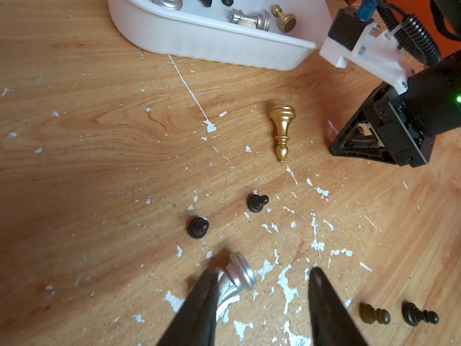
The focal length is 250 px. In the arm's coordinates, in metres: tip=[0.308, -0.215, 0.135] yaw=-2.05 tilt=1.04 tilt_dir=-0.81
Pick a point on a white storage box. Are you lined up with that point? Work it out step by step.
White storage box: pixel (210, 40)
Going straight down, the gripper lands at: (188, 279)
Offset right in the image ≈ -0.014 m (measured in the arm's xy plane; from this camera angle, the point appears right of the landing spot)
Offset up in the image ≈ 0.184 m
Image right, in the arm's axes = (cos(yaw), sin(yaw)) = (cos(-2.05), sin(-2.05)) = (-0.461, -0.887)
Image up, in the arm's axes = (-sin(yaw), cos(yaw)) = (0.887, -0.461)
Move = offset right * image right + offset up * image up = -0.014 * (-0.461, -0.887) + 0.184 * (0.887, -0.461) = (0.170, -0.072) m
New position = tip + move = (0.308, -0.215) + (0.170, -0.072) = (0.478, -0.287) m
Distance to move = sqrt(0.170^2 + (-0.072)^2) = 0.185 m
Lined up (within 0.02 m)? 0.185 >= 0.02, so no
